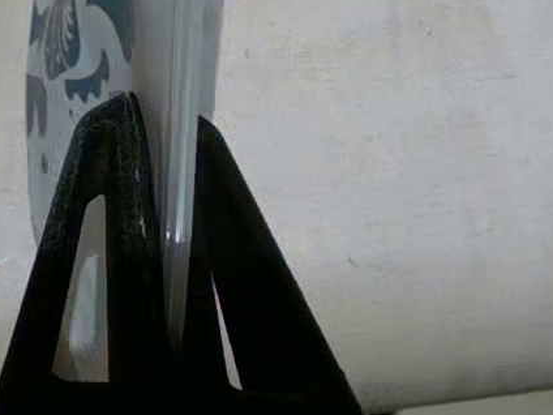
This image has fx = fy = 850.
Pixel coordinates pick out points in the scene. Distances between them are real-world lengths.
[INFO] measured distance the spot at pixel [519, 184] to the spot at pixel [497, 35]: 4 centimeters.
[INFO] the spot at pixel [283, 199] z-depth: 20 centimeters.
[INFO] the spot at pixel [497, 35] distance from viewpoint: 22 centimeters.
[INFO] sensor-to-spot at pixel [487, 359] distance: 21 centimeters.
[INFO] the spot at pixel [328, 16] to the spot at pixel [487, 359] dist: 9 centimeters.
